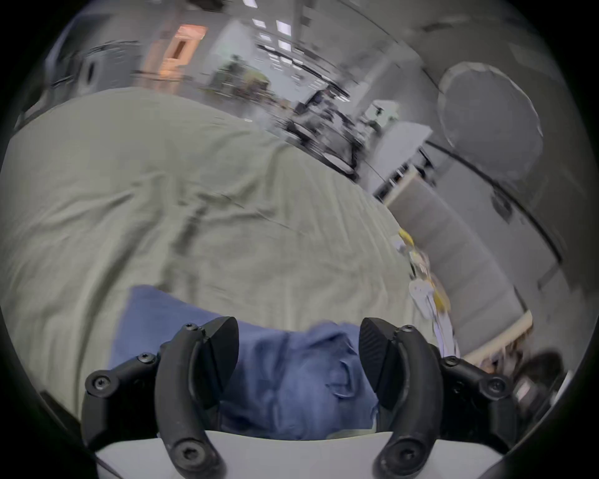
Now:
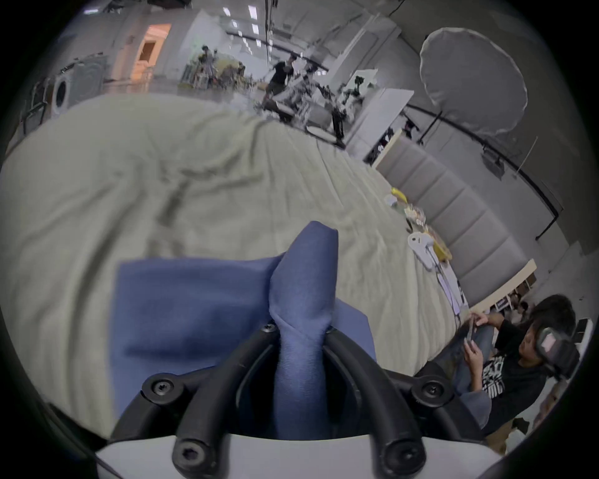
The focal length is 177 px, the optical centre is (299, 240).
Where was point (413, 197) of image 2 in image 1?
[420, 239]
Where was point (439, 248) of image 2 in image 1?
[438, 298]
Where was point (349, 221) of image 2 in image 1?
[355, 266]
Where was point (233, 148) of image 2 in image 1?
[252, 174]
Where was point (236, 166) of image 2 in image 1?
[253, 196]
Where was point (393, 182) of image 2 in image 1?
[402, 222]
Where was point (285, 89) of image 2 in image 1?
[307, 111]
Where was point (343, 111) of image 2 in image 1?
[361, 141]
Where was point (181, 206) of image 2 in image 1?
[196, 235]
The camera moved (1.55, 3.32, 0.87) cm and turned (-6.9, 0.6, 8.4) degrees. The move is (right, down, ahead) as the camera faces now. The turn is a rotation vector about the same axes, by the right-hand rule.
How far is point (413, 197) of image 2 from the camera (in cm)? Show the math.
In image 1: (420, 239)
Lens distortion: too large to triangulate
Depth: about 87.0 cm
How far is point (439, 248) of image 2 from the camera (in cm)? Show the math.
In image 1: (438, 298)
Lens distortion: too large to triangulate
Depth: about 53.9 cm
